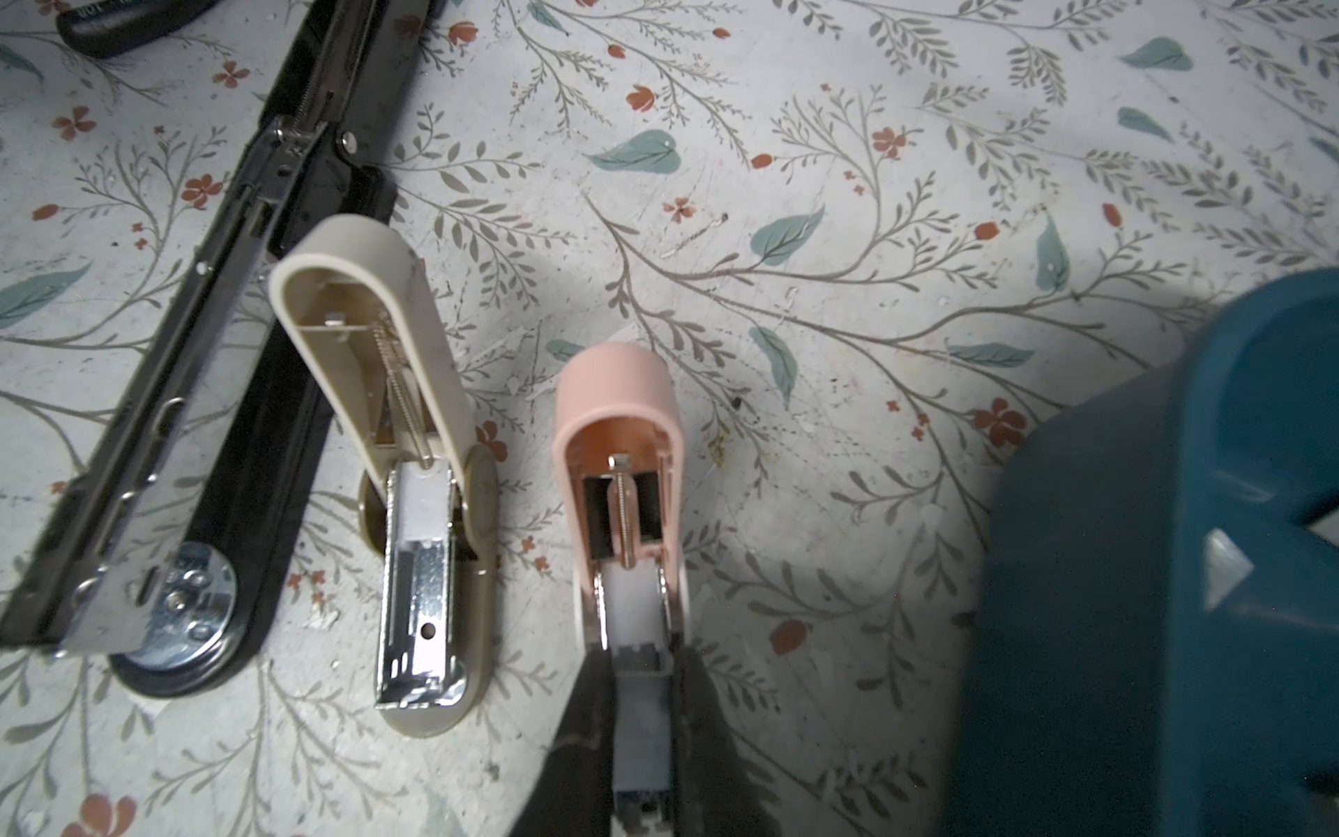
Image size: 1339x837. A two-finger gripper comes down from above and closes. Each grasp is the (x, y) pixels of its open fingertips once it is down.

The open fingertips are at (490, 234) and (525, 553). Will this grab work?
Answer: No

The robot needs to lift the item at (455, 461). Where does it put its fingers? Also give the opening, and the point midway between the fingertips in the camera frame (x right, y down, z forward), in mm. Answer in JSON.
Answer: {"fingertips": [[255, 441], [531, 291]], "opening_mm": 65, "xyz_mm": [-54, -9, 105]}

